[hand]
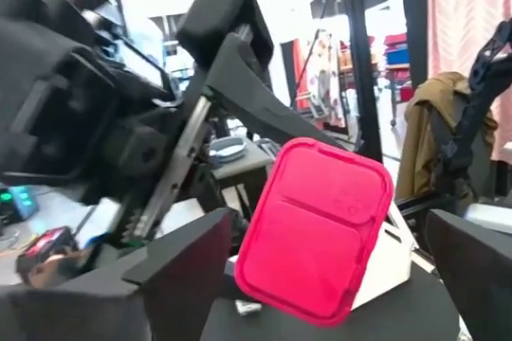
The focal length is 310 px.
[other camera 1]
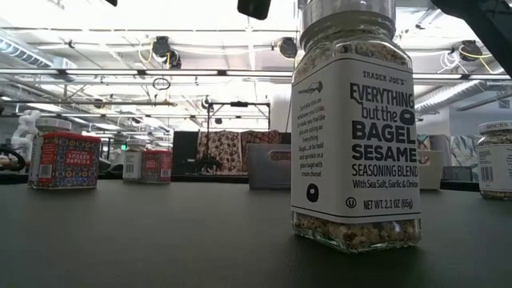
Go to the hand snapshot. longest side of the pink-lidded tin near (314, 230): 66 millimeters
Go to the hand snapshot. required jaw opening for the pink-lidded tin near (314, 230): 47 millimeters
